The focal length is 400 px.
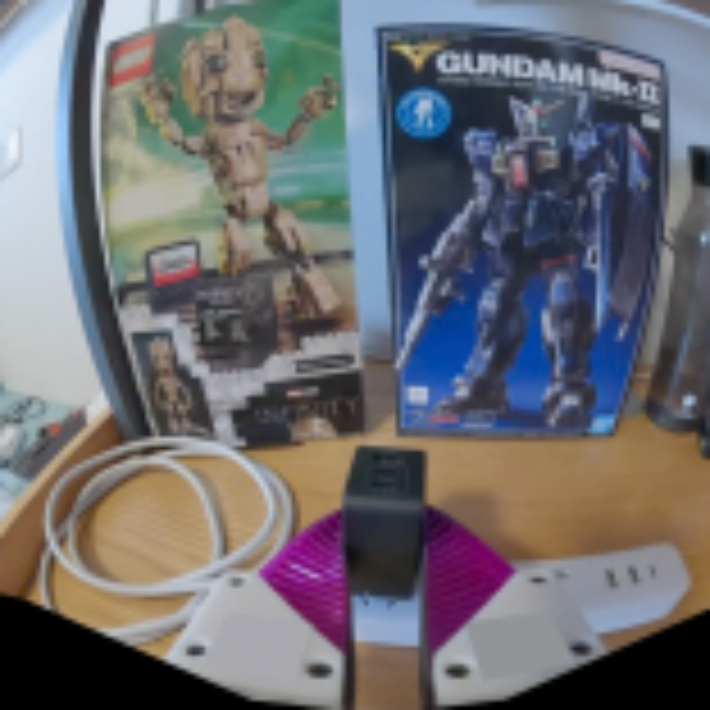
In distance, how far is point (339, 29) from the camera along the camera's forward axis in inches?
8.38

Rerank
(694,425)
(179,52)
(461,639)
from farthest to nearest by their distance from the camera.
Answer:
(694,425)
(179,52)
(461,639)

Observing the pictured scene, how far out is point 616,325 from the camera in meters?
0.238

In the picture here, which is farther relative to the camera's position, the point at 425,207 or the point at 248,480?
the point at 248,480

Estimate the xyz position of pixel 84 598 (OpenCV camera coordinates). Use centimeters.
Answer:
(-18.6, 16.3, 17.6)

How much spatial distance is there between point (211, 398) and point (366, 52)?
379 millimetres

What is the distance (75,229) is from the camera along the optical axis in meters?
0.232

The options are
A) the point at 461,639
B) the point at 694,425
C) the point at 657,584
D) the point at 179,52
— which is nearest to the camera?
the point at 461,639

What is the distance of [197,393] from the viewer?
0.997ft

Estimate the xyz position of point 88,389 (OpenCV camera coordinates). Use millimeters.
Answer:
(-527, 67, 653)

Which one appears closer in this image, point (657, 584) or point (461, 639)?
point (461, 639)

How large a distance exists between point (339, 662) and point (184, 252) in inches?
10.64

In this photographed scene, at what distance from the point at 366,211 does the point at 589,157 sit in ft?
0.844

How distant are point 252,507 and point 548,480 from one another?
216 mm

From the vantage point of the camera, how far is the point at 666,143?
0.544 ft

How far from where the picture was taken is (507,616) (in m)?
0.076

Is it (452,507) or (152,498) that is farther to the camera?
(152,498)

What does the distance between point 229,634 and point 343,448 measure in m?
0.249

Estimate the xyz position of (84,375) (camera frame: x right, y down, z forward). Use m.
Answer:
(-0.528, 0.040, 0.639)

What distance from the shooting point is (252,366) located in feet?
0.978

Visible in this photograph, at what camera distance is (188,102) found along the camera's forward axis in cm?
22.3

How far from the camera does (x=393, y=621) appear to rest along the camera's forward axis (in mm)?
158

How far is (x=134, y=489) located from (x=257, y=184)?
25.7 cm
